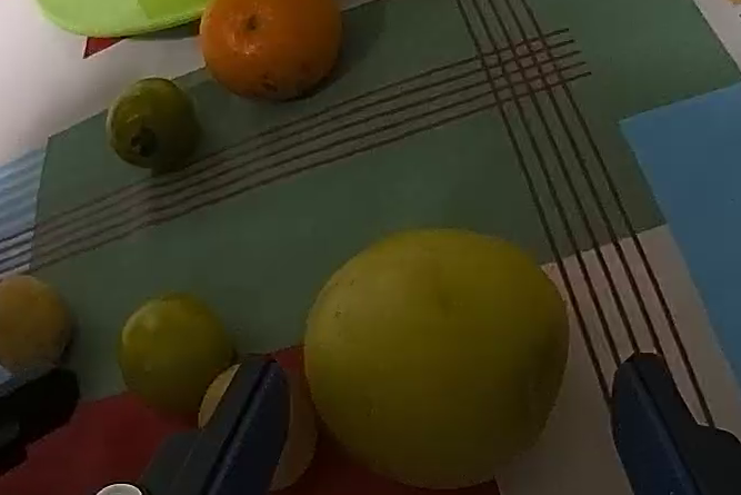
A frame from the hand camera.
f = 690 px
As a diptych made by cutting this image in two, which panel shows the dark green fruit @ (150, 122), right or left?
left
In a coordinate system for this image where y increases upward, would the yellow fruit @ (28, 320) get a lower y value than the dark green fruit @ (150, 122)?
yes
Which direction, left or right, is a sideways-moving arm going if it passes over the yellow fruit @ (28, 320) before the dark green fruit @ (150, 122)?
right
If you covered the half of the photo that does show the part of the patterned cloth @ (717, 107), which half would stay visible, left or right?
left
